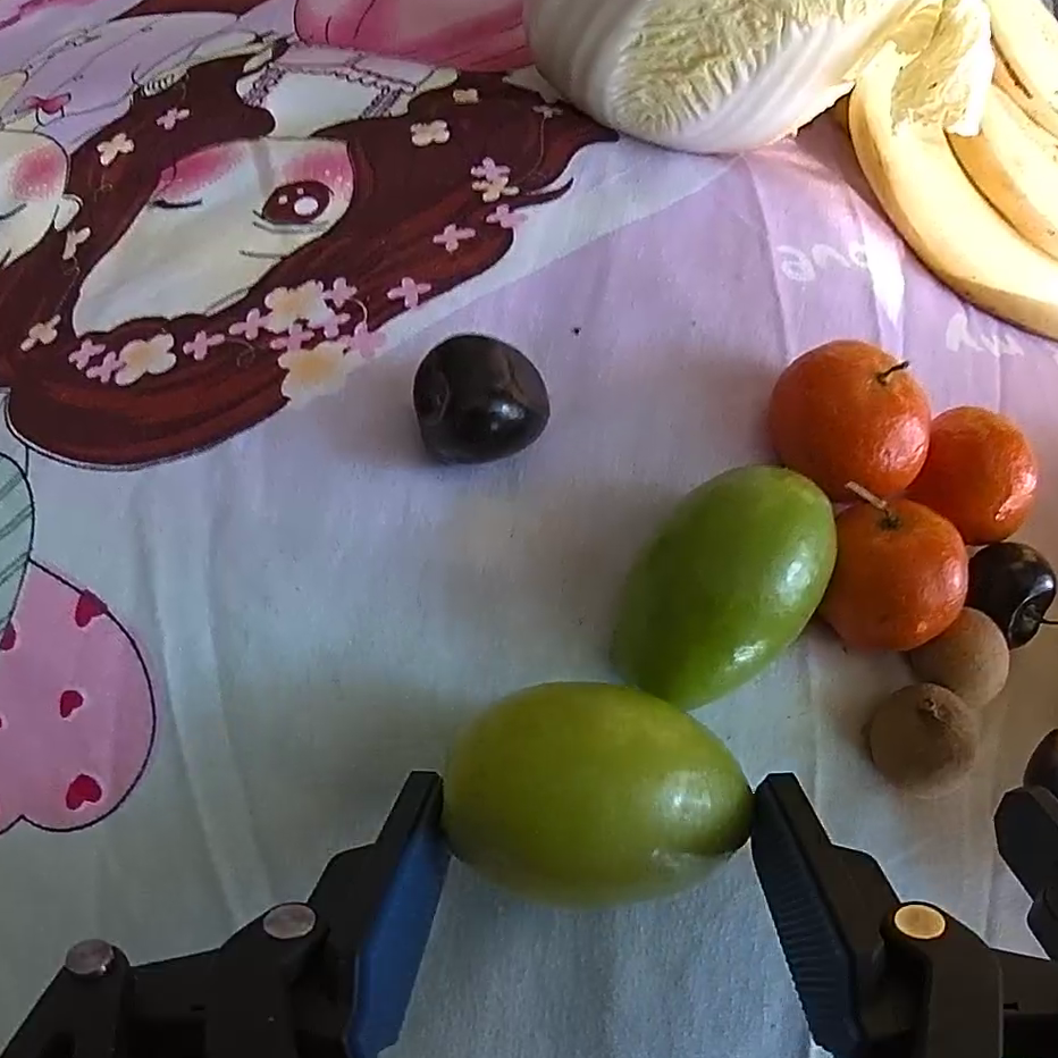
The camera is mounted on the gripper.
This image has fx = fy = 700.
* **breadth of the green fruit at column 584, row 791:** 4 centimeters
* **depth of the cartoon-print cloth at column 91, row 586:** 12 centimeters
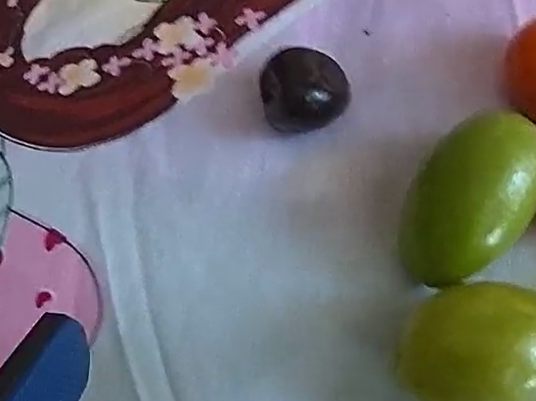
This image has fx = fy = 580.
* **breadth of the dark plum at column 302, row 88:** 3 centimeters
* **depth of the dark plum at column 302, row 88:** 18 centimeters
